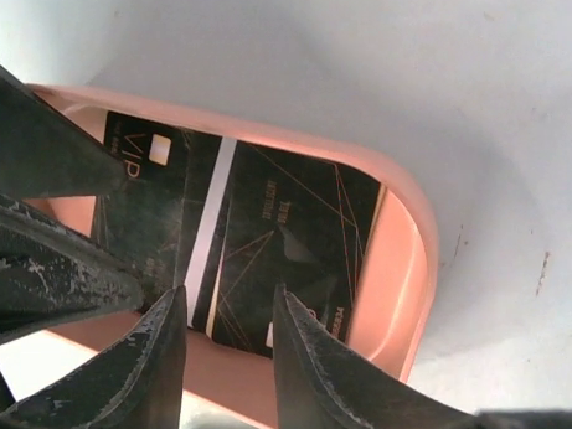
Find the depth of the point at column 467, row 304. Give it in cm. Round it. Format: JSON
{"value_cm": 20}
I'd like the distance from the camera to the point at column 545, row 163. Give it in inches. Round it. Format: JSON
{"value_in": 7}
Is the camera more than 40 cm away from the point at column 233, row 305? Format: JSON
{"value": false}
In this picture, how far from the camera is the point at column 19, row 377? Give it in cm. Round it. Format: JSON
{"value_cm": 29}
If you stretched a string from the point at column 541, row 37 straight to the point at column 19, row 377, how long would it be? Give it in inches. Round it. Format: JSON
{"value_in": 12}
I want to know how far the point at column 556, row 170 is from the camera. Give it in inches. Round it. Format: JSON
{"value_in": 7}
